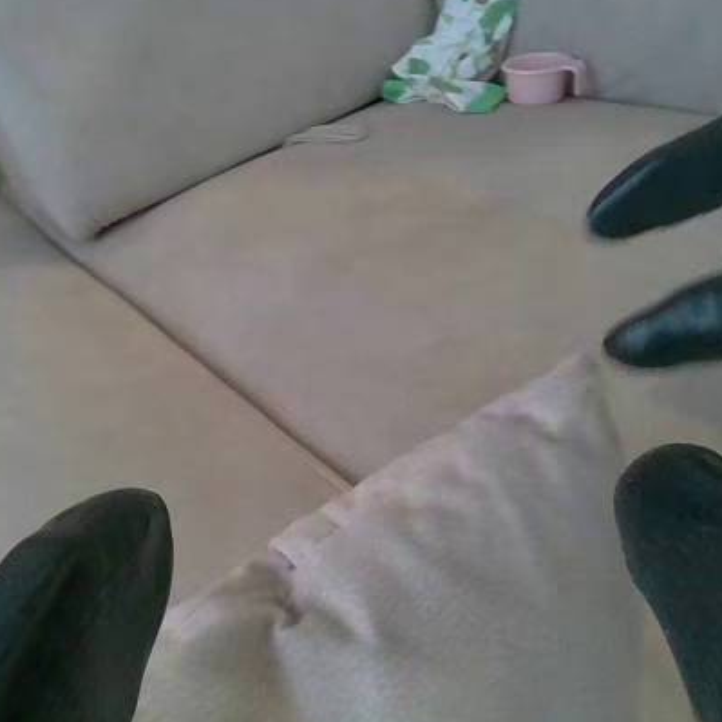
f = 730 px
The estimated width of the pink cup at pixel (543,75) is 4 in.
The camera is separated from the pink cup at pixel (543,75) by 32 in.
